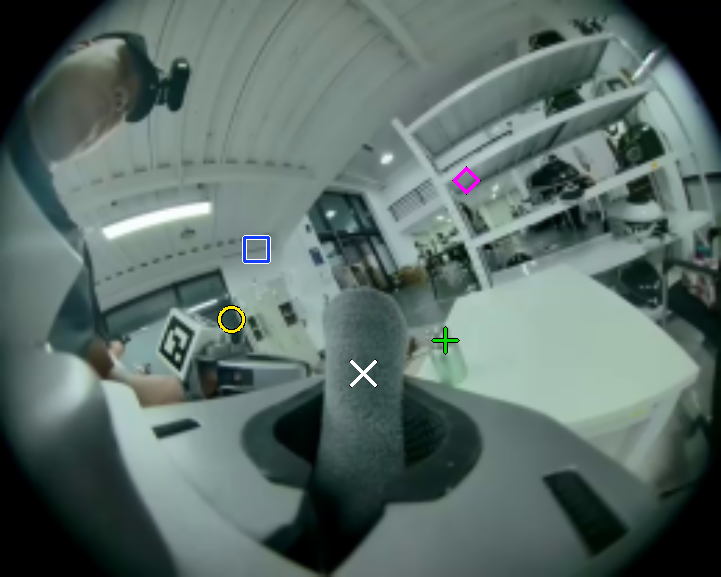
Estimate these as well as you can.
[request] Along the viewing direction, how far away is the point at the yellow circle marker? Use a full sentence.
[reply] In this image, the depth of the point at the yellow circle marker is roughly 9.2 feet.
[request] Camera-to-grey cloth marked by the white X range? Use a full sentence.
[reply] Along the camera's viewing axis, the grey cloth marked by the white X is 0.2 feet out.
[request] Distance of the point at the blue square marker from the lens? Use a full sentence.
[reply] The point at the blue square marker is at a depth of 10.3 feet.
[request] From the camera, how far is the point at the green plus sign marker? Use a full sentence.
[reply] From where the picture was taken, the point at the green plus sign marker is about 1.1 feet away.
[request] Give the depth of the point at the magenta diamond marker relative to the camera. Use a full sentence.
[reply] The estimated depth of the point at the magenta diamond marker from the camera is 3.3 feet.
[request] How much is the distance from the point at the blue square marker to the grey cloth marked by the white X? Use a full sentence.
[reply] The direct distance between the point at the blue square marker and the grey cloth marked by the white X works out to 12.7 feet.
